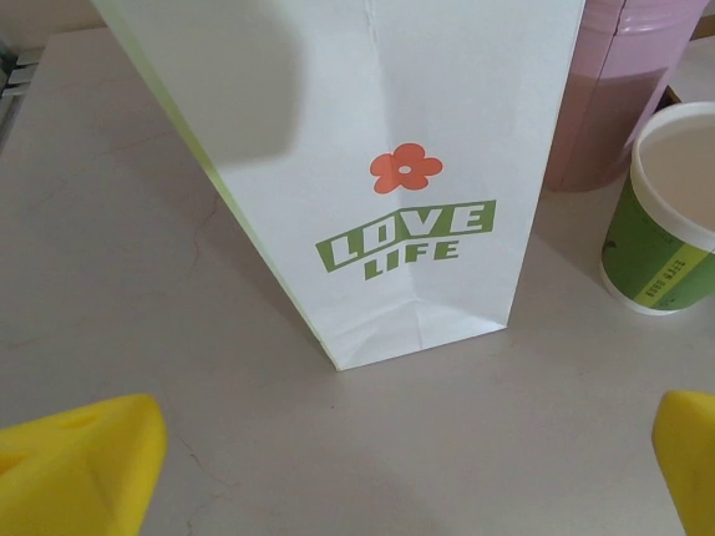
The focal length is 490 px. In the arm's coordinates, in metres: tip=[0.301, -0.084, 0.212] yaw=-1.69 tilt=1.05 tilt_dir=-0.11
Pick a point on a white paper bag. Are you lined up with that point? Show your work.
White paper bag: at (361, 87)
Going straight down, the gripper lands at: (420, 513)
Offset right in the image ≈ -0.011 m
Offset up in the image ≈ 0.088 m
Image right, in the arm's axes = (cos(yaw), sin(yaw)) = (cos(-1.69), sin(-1.69)) = (-0.119, -0.993)
Image up, in the arm's axes = (-sin(yaw), cos(yaw)) = (0.993, -0.119)
Move = offset right × image right + offset up × image up = -0.011 × (-0.119, -0.993) + 0.088 × (0.993, -0.119) = (0.089, 0.000) m
Target = tip + move = (0.301, -0.084) + (0.089, 0.000) = (0.390, -0.084) m
Length of the move = √(0.089² + 0.000²) = 0.089 m
Lined up (within 0.02 m)? 0.089 ≥ 0.02, so no
